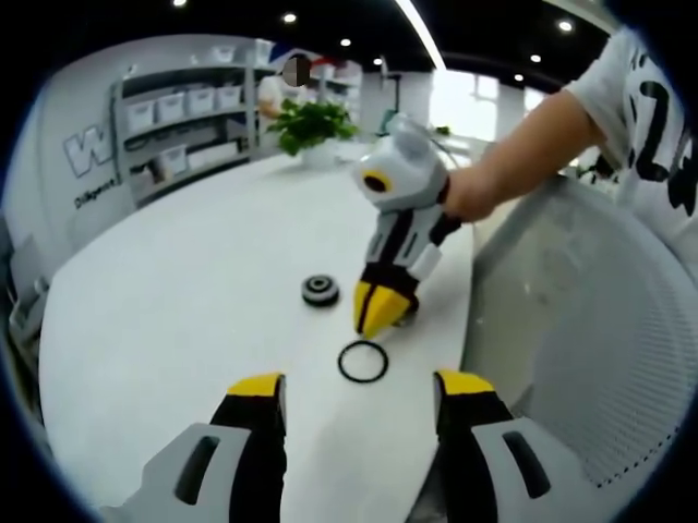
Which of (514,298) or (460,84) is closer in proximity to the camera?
(514,298)

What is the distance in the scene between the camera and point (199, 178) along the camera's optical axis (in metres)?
2.043

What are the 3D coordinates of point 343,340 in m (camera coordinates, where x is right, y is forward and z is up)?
(-0.013, 0.217, -0.070)

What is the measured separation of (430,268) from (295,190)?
21.64 inches

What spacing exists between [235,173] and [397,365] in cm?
112.9

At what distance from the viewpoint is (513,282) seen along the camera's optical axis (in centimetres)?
26.9

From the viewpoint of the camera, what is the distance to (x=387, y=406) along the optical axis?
16.1cm

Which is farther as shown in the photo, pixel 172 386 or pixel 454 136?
pixel 454 136

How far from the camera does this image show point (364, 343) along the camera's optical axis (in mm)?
213

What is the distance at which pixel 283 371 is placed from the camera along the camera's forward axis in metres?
0.185

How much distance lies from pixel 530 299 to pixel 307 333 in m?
0.264

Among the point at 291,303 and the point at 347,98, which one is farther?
the point at 347,98

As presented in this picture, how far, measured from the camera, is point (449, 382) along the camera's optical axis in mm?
89

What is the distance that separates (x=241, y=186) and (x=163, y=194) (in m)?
1.949

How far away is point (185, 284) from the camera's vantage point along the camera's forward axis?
276 millimetres

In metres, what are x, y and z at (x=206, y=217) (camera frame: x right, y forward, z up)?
(-0.380, 0.491, 0.128)

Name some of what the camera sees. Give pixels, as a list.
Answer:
- ring (363, 361)

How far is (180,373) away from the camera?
0.165 meters
